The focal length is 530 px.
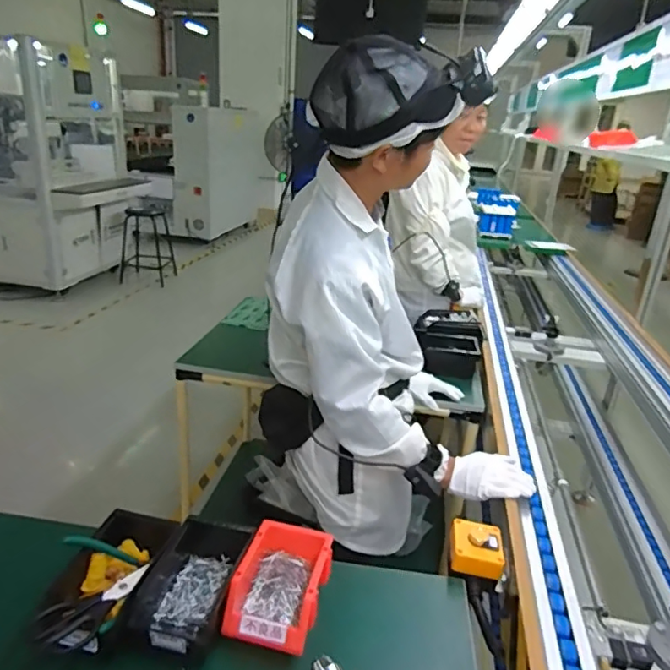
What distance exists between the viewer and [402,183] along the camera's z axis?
3.225 feet

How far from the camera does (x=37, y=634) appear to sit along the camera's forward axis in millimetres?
617

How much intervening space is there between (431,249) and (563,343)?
0.66m

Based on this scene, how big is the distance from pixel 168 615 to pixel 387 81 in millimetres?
824

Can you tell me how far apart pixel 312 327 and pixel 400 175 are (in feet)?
1.03

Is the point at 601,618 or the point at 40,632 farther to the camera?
the point at 601,618

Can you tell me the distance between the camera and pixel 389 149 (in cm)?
88.7

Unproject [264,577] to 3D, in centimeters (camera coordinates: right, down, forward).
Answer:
(-10.0, 34.0, 74.8)

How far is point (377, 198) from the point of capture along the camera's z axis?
39.76 inches

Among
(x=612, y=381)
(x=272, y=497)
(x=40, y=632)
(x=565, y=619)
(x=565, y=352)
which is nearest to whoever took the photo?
(x=40, y=632)

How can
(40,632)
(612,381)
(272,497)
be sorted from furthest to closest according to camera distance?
(612,381), (272,497), (40,632)

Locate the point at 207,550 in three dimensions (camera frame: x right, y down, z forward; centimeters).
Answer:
(-19.5, 33.0, 81.6)

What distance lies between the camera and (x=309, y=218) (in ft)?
3.26

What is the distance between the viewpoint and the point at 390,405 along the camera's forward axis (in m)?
1.02

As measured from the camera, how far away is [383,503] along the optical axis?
3.696 ft

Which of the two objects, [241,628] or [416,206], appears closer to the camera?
[241,628]

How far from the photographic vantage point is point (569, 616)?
2.535 feet

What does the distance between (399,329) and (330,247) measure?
229 millimetres

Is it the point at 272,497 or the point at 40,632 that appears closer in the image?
the point at 40,632

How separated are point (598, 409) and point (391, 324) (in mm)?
1783

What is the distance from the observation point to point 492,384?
1.45 meters

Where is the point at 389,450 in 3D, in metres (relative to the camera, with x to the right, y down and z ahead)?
(0.101, 0.213, 0.982)

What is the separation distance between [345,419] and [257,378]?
0.58 metres
